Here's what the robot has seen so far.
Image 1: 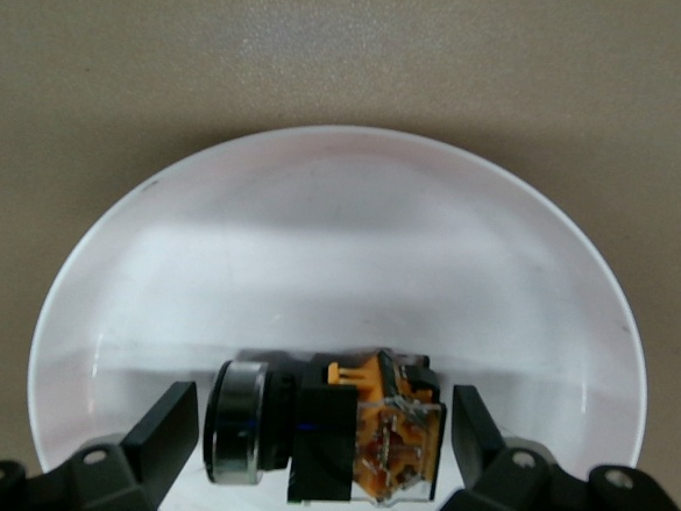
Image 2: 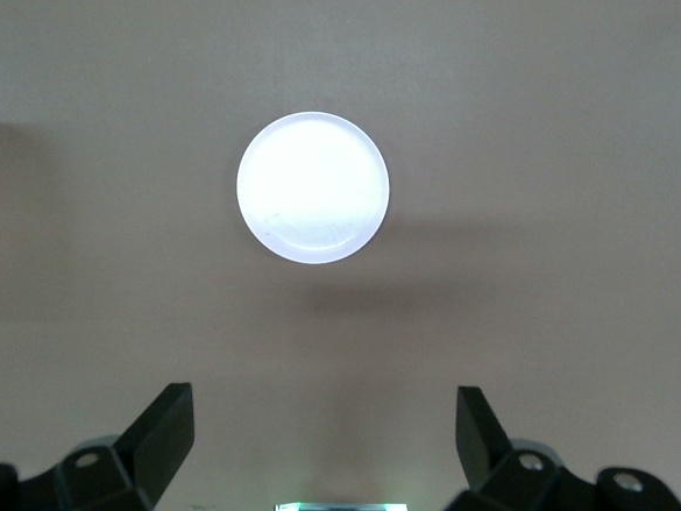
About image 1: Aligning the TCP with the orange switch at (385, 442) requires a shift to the right.
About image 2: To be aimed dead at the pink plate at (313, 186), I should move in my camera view up.
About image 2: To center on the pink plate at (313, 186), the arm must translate left.
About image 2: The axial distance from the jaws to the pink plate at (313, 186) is 16.1in.
